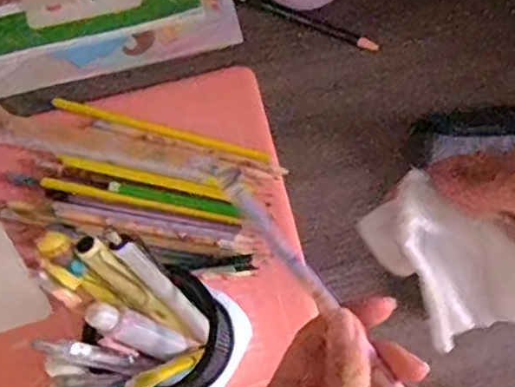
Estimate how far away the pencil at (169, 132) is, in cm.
52.2
